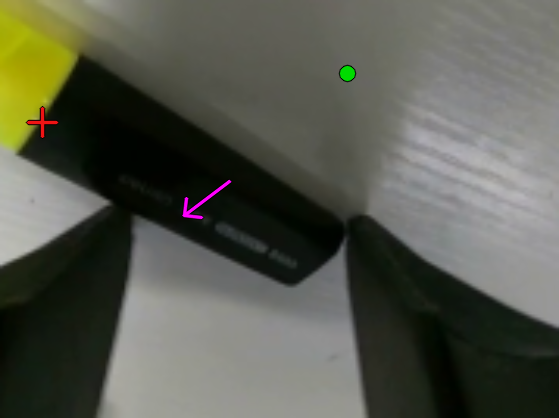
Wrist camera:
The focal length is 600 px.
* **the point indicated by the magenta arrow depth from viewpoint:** 13.7cm
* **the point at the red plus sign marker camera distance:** 11.6cm
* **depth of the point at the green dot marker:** 12.3cm
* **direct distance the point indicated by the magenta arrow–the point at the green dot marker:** 4.8cm
